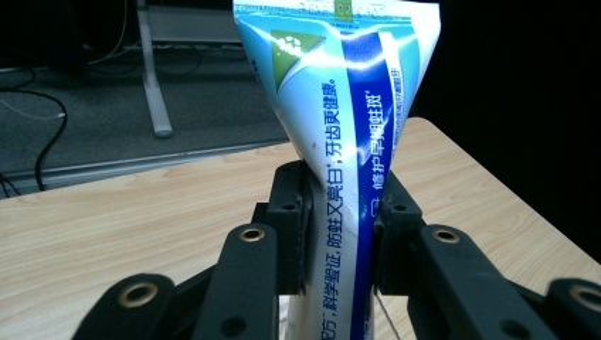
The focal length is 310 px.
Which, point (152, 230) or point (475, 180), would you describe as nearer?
point (152, 230)

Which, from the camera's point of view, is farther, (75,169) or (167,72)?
(167,72)

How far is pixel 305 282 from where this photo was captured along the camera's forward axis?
0.08 metres

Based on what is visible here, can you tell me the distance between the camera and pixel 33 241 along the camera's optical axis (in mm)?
275

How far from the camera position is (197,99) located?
4.958 ft

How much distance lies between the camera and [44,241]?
27.7 cm

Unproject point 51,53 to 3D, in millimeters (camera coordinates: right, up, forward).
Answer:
(-996, 470, 1220)

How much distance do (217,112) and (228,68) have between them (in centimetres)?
43.5

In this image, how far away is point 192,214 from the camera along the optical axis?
32.8 cm

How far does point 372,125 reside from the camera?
0.08 metres

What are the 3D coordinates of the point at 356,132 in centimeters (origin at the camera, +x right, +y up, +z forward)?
(1.4, 0.9, 7.6)

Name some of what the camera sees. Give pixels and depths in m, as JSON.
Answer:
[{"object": "tube", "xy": [340, 142], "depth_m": 0.076}]

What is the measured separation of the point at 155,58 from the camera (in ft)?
5.52

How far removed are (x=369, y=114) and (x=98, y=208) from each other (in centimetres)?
32.7

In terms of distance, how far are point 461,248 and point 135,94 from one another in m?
1.64

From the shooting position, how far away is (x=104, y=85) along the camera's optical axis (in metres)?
1.43

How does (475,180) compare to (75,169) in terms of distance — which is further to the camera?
(75,169)

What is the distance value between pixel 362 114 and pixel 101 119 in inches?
58.55
